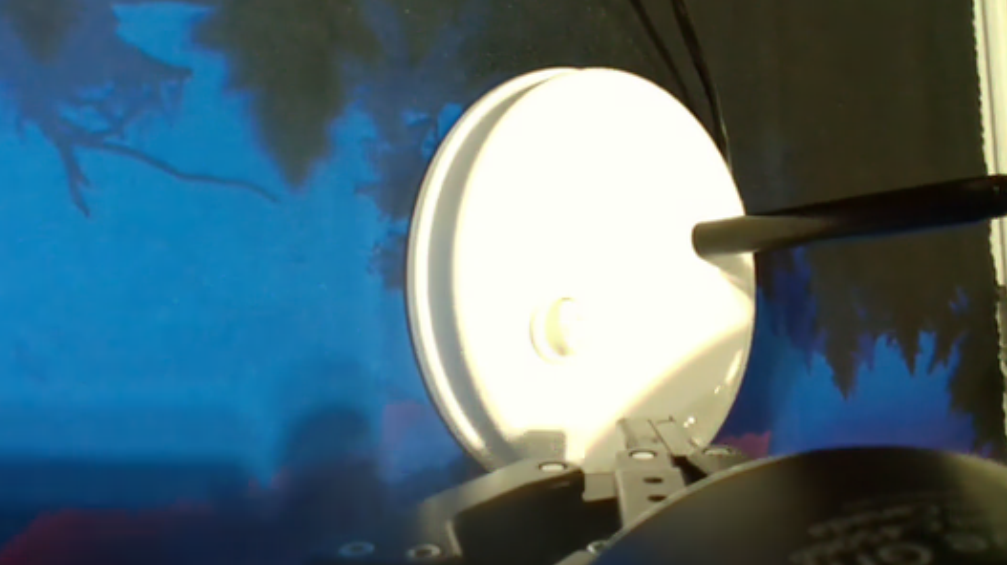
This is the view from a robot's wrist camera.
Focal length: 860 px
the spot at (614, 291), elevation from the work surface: 3 cm
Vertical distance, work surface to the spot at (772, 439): 0 cm
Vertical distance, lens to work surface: 22 cm
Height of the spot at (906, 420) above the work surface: 0 cm
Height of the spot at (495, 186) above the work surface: 2 cm
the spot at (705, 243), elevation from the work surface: 3 cm
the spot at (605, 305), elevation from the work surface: 3 cm
